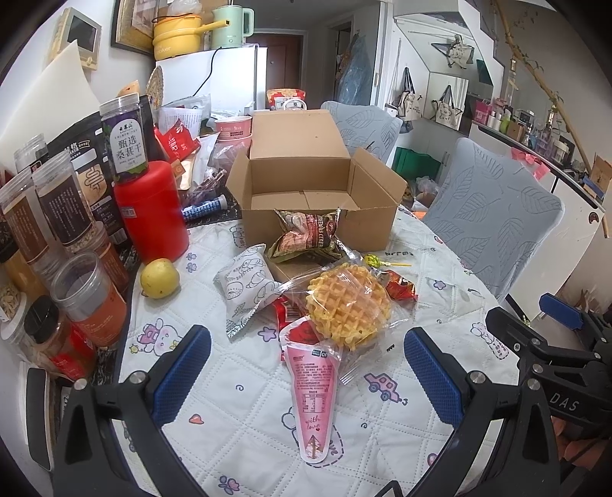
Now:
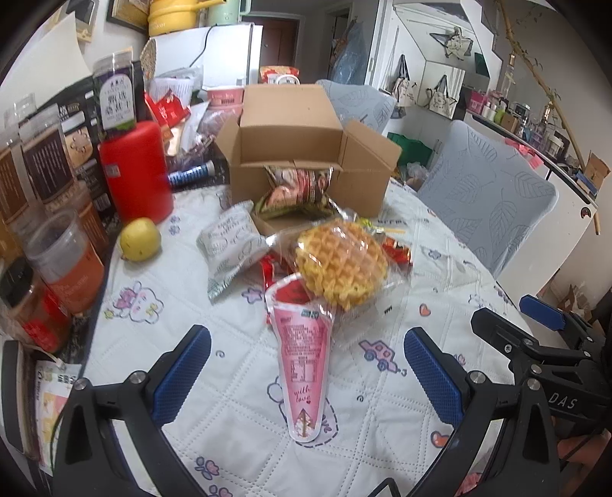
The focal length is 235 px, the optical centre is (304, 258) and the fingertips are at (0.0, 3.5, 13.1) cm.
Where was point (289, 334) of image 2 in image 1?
[301, 371]
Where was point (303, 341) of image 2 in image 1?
[313, 377]
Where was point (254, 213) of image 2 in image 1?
[267, 256]
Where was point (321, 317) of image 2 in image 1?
[329, 356]
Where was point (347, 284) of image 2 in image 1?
[352, 328]
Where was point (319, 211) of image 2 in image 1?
[328, 254]
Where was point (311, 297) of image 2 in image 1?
[321, 338]
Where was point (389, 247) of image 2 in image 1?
[395, 283]
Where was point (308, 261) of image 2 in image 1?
[317, 308]
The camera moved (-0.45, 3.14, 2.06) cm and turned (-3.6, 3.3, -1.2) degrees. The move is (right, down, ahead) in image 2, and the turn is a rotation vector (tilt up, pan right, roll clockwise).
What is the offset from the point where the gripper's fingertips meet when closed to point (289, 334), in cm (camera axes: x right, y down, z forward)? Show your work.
In image 1: (301, 371)
Lens distortion: too large to triangulate
Estimated depth ≈ 20.3 cm
Right of the camera ≈ -1.4 cm
Down from the camera ≈ 6.8 cm
Offset = (right, down, depth) - fingertips = (-1.4, 6.8, 20.3) - (0.0, 3.5, 13.1) = (-1.4, 3.3, 7.2) cm
Would the fingertips close on that exact spot? no
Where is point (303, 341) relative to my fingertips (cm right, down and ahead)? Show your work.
In image 1: (313, 377)
Lens distortion: too large to triangulate
Estimated depth ≈ 19.7 cm
Right of the camera ≈ -0.2 cm
Down from the camera ≈ 7.2 cm
Offset = (right, down, depth) - fingertips = (-0.2, 7.2, 19.7) - (0.0, 3.5, 13.1) = (-0.2, 3.7, 6.6) cm
Would the fingertips close on that exact spot? no
